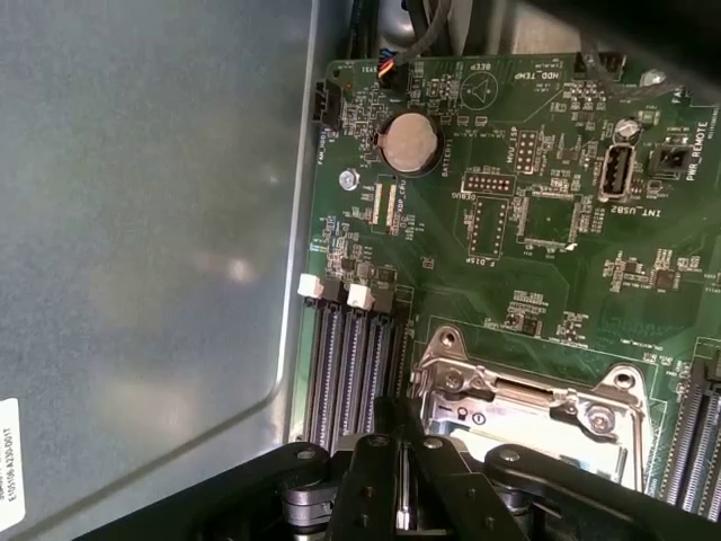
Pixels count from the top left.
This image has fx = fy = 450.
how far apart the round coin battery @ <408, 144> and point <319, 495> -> ~4.3 inches.
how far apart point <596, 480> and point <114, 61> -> ~5.5 inches.
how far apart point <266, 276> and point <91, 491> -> ~3.3 inches.
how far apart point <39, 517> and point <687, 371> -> ~6.8 inches.
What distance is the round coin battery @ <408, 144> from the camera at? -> ~5.9 inches.
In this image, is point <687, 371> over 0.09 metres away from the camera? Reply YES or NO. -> YES.
